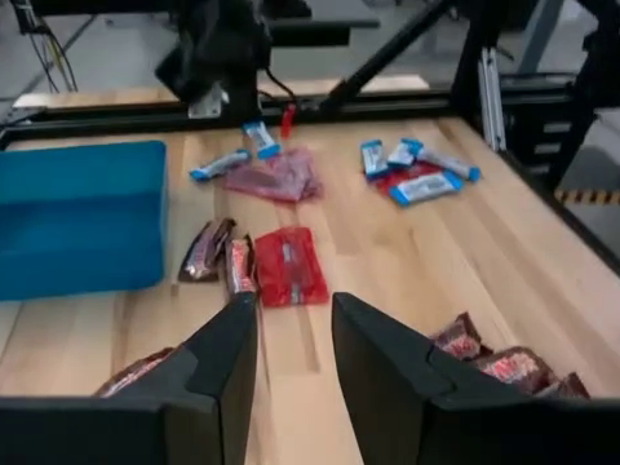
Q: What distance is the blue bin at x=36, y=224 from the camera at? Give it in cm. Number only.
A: 49.5
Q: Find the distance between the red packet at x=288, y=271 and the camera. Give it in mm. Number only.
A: 418
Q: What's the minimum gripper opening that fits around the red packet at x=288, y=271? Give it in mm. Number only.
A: 64
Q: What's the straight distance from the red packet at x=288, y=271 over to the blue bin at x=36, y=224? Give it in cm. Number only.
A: 30.7
